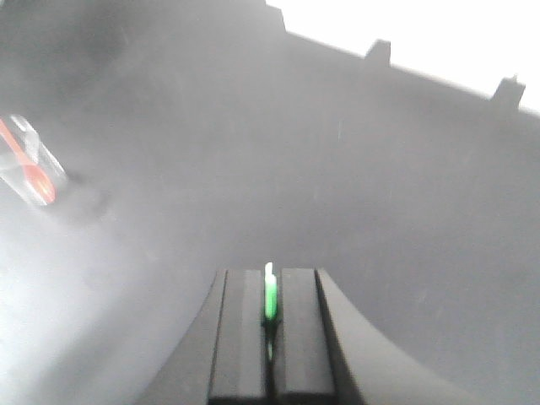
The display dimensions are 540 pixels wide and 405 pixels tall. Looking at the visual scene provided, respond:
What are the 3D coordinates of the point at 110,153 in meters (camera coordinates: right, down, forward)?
(-0.191, -0.042, 0.505)

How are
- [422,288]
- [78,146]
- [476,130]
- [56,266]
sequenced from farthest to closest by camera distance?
[78,146]
[476,130]
[56,266]
[422,288]

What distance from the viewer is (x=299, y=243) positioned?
41.0 cm

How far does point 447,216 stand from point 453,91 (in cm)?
18.2

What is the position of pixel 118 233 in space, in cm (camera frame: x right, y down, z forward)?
(-15.7, 4.6, 43.7)

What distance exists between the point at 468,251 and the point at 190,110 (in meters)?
0.359

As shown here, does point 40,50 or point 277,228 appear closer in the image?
point 277,228

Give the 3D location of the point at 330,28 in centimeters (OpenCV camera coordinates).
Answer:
(8.0, -21.0, 54.8)

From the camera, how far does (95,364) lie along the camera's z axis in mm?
362

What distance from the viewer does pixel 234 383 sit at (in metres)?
0.072

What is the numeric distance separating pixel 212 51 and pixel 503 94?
15.16 inches

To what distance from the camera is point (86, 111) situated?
0.554m

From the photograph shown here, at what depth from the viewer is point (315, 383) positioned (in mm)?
75

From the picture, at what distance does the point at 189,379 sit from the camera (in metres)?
0.072

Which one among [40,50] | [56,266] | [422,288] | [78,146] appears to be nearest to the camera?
[422,288]

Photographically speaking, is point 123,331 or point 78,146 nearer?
point 123,331

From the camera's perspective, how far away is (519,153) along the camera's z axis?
0.449 meters

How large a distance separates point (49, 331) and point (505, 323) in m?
0.398

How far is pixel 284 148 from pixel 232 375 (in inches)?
16.50

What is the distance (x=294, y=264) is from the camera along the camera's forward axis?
1.302 ft

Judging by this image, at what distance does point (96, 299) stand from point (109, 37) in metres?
0.432

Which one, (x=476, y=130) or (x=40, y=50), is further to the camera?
(x=40, y=50)

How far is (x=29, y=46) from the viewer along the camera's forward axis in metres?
0.656
